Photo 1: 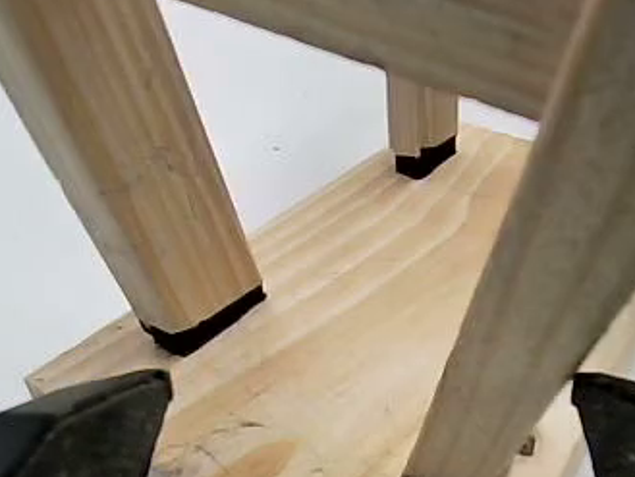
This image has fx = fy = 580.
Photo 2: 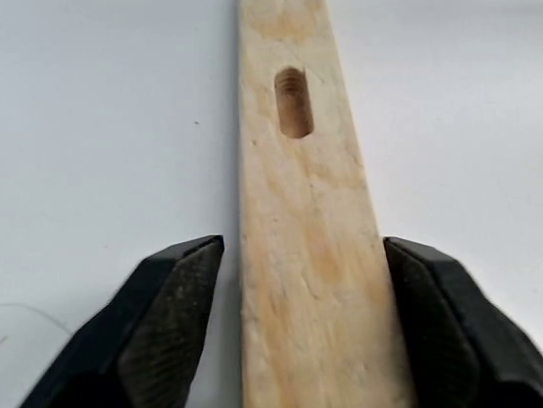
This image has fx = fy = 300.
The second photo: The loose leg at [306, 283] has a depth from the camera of 7 cm.
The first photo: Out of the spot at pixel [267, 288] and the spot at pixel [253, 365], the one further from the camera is the spot at pixel [267, 288].
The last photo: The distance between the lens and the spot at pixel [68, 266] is 11 cm.
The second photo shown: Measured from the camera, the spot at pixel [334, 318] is 7 cm away.
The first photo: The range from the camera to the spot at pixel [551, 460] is 13 cm.
